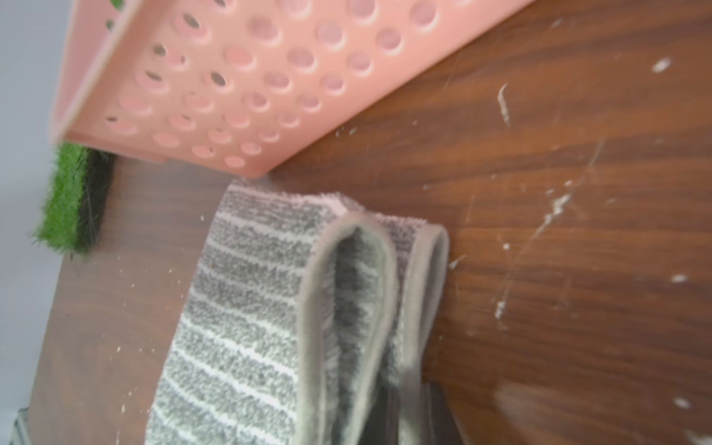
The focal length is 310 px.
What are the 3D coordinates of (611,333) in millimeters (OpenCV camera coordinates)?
(70, 28, 75)

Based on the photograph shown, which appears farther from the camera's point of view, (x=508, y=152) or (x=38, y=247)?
(x=38, y=247)

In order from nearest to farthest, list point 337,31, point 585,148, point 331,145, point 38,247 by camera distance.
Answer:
1. point 585,148
2. point 337,31
3. point 331,145
4. point 38,247

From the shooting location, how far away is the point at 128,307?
315mm

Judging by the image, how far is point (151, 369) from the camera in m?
0.260

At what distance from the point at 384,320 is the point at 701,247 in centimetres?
8.4

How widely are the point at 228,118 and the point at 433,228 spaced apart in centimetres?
10.2

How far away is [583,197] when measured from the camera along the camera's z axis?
84 mm

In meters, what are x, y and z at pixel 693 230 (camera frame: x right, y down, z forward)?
(0.085, 0.002, 0.067)

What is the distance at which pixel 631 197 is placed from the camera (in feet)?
0.250

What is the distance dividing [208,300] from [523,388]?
137 mm

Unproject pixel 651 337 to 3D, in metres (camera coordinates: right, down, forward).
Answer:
(0.076, 0.028, 0.069)

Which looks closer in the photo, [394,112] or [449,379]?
[449,379]

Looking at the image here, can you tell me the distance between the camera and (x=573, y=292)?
0.269 ft

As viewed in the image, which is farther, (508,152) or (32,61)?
(32,61)

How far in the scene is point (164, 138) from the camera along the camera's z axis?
14.8cm

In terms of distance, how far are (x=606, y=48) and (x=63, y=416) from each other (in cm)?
57.7

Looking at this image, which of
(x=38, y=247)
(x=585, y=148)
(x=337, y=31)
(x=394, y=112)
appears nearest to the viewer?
(x=585, y=148)

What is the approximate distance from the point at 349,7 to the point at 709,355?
0.133m

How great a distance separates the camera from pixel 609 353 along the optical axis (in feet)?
0.244

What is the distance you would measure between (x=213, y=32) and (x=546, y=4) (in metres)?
0.113

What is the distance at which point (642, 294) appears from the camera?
0.072 metres

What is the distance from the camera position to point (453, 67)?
0.121m
